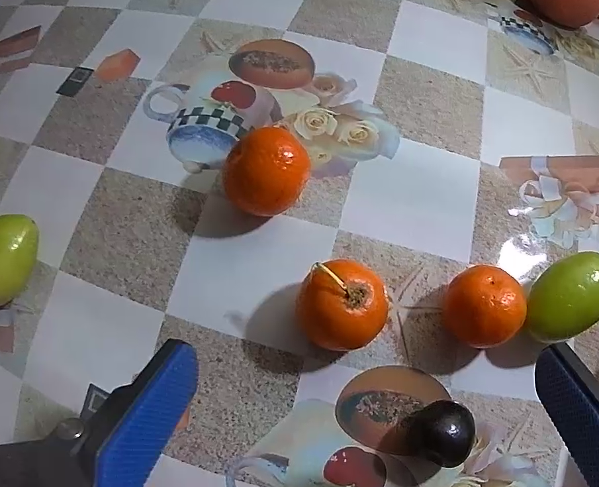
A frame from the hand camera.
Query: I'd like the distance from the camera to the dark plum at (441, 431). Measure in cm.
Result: I'd estimate 14.2 cm.
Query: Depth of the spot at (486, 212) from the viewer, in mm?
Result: Approximately 198 mm.
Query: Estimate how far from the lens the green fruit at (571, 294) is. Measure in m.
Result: 0.149 m or so.
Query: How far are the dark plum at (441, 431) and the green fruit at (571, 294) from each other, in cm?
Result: 8.3 cm or so.
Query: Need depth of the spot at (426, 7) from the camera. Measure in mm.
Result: It's roughly 252 mm from the lens.
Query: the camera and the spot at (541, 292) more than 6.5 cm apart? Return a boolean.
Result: true
